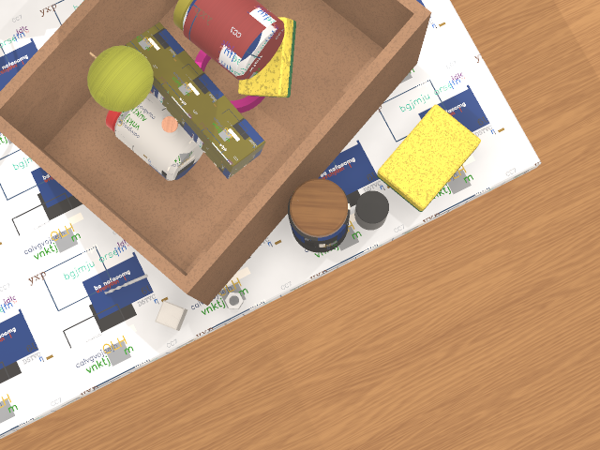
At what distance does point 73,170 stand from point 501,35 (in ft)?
3.671

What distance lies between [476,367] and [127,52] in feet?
3.647

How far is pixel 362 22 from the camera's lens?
3.784 ft

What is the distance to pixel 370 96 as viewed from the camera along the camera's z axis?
1059mm

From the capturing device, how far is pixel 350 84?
117.3 cm

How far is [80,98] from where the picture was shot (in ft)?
3.799

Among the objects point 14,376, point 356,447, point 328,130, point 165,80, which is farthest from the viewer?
point 356,447

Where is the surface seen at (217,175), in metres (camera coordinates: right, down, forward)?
(-0.103, -0.061, 1.160)

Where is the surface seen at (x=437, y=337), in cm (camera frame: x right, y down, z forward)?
(27.5, 22.5, 187.4)

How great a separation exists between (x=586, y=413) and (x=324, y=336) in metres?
0.537

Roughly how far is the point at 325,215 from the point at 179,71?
237 millimetres

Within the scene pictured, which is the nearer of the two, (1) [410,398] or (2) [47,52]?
(2) [47,52]

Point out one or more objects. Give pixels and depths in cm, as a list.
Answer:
- jar (319, 215): 101.9 cm
- box (198, 102): 105.7 cm

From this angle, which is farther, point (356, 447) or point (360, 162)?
point (356, 447)

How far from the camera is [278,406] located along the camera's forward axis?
73.33 inches

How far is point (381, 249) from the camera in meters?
1.905

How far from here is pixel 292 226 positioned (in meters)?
1.038

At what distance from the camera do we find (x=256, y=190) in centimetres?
115.5
